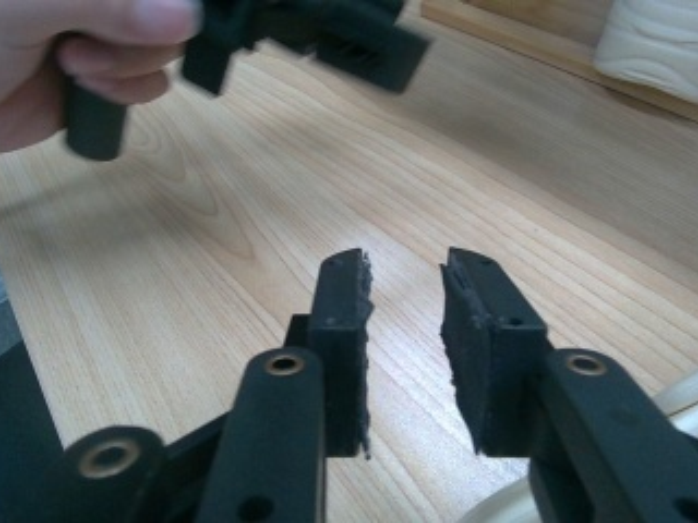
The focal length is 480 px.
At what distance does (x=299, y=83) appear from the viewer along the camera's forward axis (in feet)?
1.057

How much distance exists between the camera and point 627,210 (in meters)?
0.215

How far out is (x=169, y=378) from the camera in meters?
0.191

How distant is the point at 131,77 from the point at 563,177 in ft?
0.656

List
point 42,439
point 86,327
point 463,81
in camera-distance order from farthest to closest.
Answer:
point 463,81
point 42,439
point 86,327

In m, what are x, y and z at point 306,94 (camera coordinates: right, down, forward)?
(-0.028, -0.110, 0.313)

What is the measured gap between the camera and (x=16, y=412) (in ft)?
0.863

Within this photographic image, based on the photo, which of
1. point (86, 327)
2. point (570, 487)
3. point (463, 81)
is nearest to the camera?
point (570, 487)

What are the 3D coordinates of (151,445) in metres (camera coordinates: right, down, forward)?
(-0.024, 0.022, 0.058)

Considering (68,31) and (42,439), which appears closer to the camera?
(68,31)

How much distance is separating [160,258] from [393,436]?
142 mm

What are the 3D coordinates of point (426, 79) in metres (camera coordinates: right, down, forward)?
(0.051, -0.119, 0.308)

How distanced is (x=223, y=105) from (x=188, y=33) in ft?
0.558

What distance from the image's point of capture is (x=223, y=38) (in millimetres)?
146

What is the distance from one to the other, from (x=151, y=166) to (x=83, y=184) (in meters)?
0.040

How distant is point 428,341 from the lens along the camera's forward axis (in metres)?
0.185

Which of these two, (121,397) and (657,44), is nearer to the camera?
(121,397)

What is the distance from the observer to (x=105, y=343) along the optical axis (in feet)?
0.675

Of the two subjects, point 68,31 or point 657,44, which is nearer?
point 68,31

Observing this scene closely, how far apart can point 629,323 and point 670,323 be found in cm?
1.5

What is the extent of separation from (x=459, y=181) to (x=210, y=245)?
0.422 ft

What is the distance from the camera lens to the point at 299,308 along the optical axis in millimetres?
203

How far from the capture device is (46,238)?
25.5 cm
